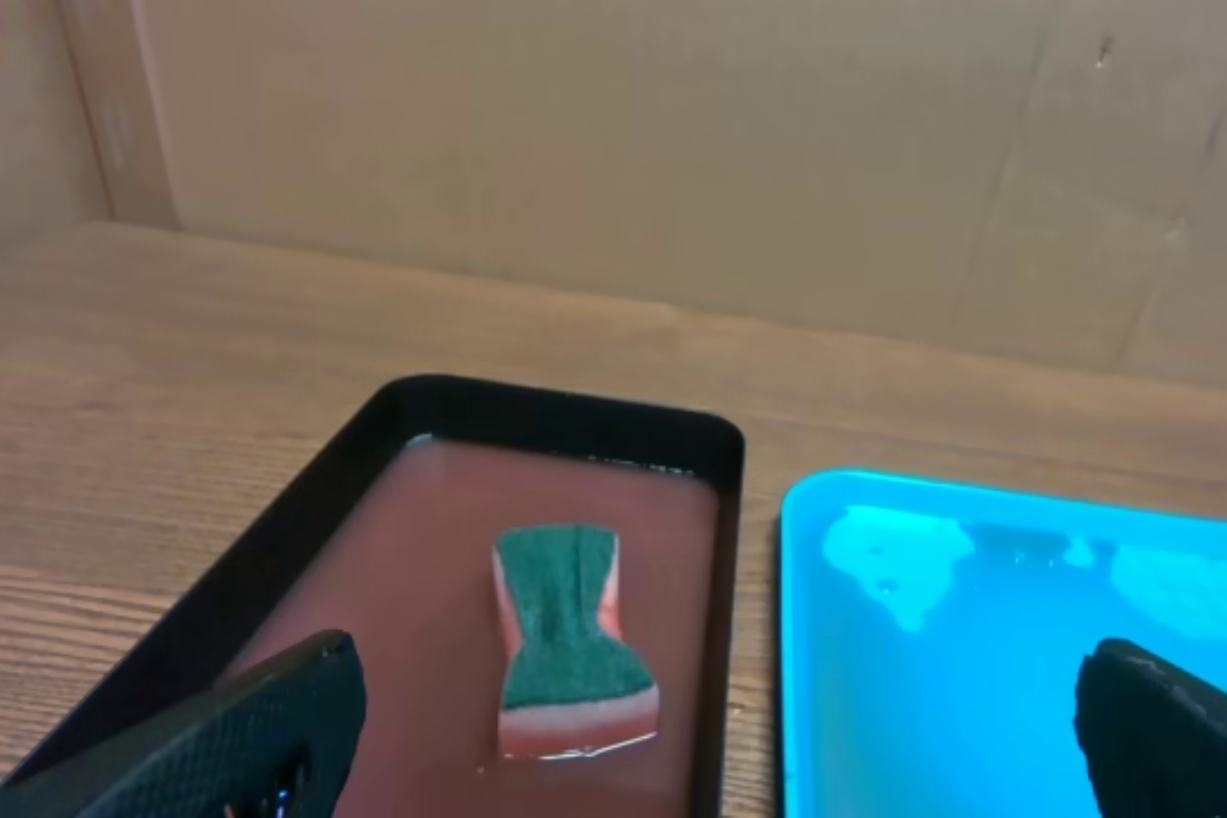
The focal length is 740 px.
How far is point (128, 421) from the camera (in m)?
0.386
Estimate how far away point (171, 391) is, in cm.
41.6
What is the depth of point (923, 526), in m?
0.396
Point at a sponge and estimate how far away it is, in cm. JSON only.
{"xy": [580, 694], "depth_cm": 24.9}
